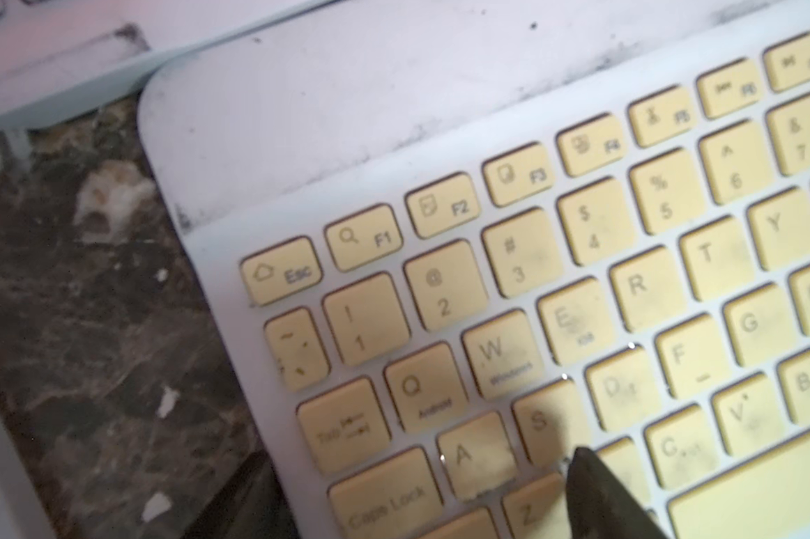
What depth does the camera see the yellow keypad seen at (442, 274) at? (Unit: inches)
4 inches
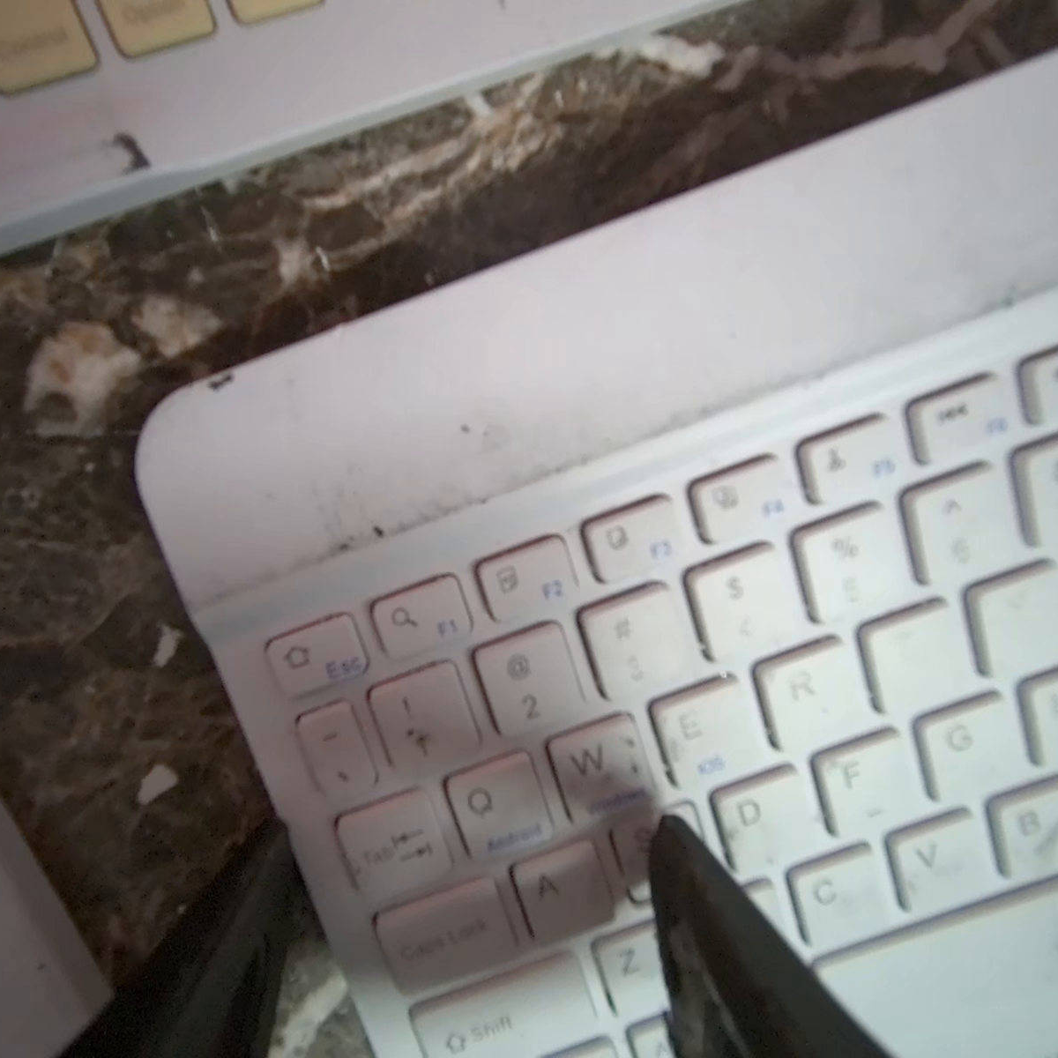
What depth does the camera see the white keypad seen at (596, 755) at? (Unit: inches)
4 inches
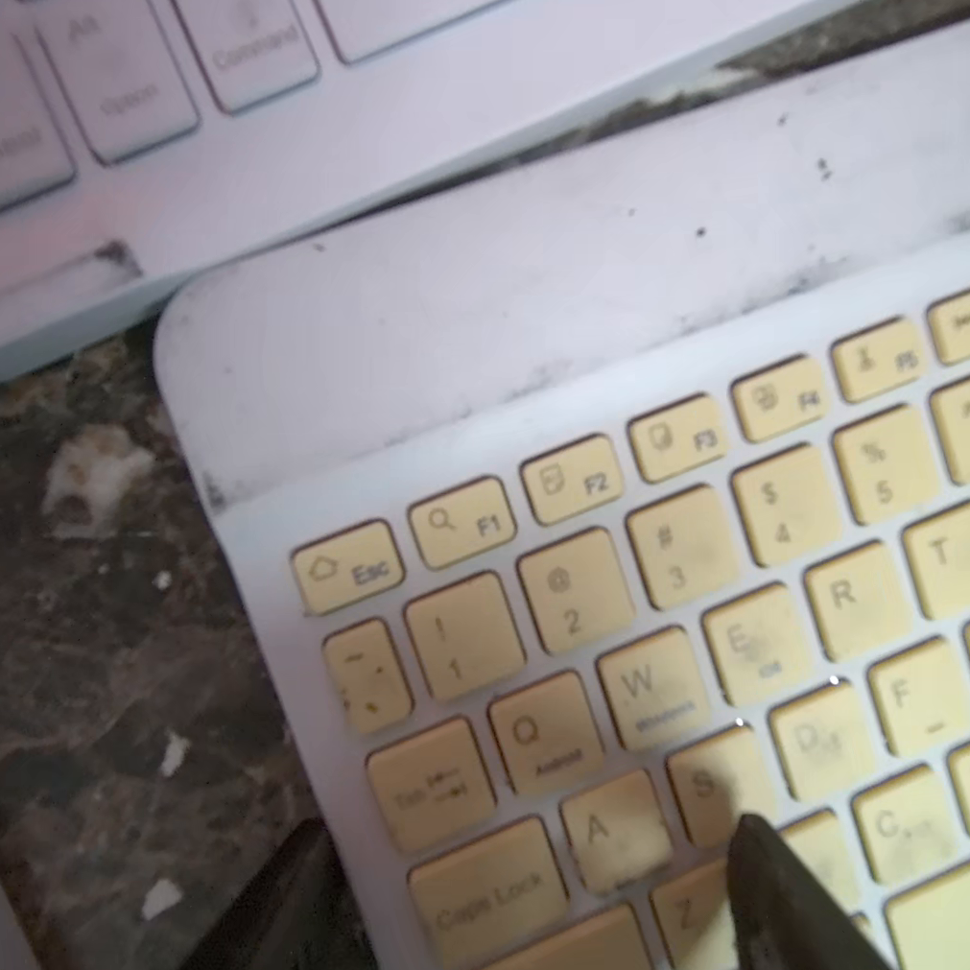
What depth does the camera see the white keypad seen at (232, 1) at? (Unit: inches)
3 inches
